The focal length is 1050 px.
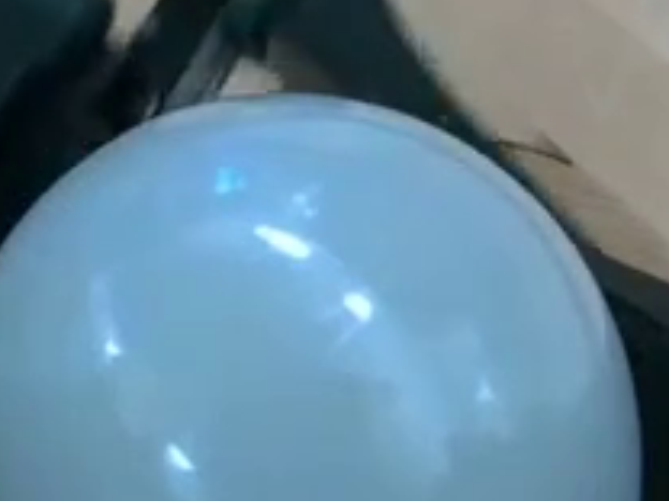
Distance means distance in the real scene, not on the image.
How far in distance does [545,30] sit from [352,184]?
0.32 metres

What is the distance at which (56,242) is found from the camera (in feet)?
0.27

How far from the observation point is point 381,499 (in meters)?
0.08

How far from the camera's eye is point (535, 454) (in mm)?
83

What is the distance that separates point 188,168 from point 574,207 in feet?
1.00

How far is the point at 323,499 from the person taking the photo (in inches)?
3.12

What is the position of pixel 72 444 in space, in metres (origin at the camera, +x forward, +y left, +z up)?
(0.079, 0.019, -0.014)

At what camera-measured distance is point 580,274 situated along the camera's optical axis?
94 mm

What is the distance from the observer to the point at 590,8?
38.0cm

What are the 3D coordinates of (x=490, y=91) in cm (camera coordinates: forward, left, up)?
(38.2, -5.4, 5.7)

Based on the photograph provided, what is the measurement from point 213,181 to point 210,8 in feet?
0.35

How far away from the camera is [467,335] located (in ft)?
0.27

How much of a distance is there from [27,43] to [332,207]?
0.167 feet

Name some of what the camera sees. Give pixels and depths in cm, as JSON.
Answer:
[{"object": "white lightbulb", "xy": [281, 390], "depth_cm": 7.9}]

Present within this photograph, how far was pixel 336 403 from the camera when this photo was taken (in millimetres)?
80
